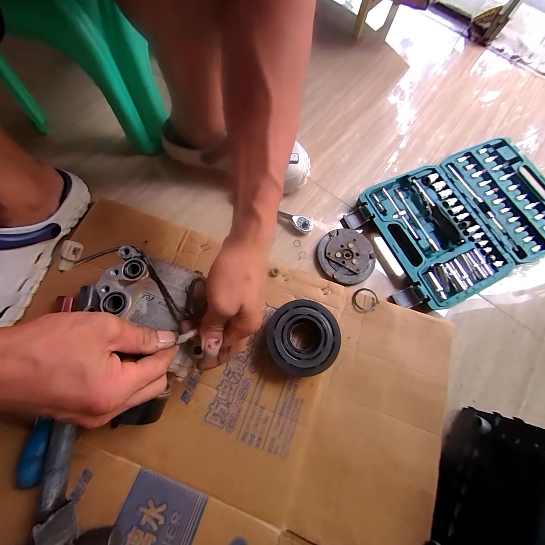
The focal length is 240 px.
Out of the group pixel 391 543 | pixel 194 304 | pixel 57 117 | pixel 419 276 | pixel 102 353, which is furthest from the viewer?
pixel 57 117

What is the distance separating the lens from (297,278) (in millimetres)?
395

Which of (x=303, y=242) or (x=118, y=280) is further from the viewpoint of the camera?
(x=303, y=242)

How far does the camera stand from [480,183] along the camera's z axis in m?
0.47

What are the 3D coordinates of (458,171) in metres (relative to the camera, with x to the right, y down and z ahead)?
(0.357, -0.193, 0.463)

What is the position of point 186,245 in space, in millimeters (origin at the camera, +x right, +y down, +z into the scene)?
(-144, -46, 401)

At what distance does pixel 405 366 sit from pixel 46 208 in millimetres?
561

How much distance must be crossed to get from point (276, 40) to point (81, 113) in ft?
1.66

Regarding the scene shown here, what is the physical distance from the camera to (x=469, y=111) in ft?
1.82

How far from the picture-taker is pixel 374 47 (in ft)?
2.03

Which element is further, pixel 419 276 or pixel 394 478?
pixel 419 276

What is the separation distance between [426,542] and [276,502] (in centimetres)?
18.2

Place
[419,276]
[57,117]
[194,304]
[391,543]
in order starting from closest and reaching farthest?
[194,304] < [391,543] < [419,276] < [57,117]

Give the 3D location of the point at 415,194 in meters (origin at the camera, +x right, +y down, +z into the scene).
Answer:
(0.272, -0.149, 0.459)

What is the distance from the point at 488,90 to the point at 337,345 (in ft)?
2.44

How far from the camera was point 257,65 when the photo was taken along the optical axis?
7.72 inches

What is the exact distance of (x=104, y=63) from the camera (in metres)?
0.34

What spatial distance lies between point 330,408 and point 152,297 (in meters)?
0.28

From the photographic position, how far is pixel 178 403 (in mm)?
329

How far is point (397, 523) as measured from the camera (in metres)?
0.29

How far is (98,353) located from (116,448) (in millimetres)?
227

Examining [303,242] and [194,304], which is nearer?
[194,304]

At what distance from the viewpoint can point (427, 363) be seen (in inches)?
13.65
